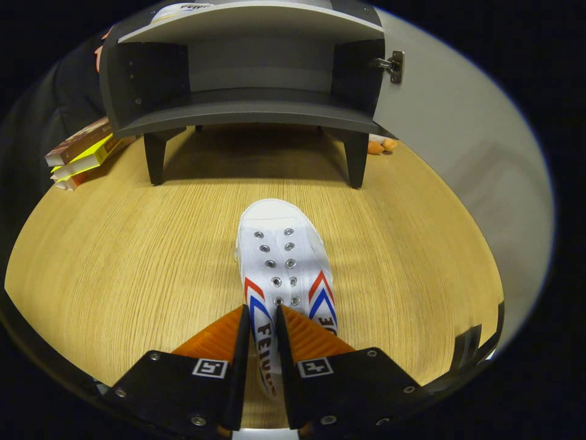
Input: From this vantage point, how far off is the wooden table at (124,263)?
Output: 17.4 cm.
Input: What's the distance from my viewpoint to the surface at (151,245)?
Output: 19.7 cm.
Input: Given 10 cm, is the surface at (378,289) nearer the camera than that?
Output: No.
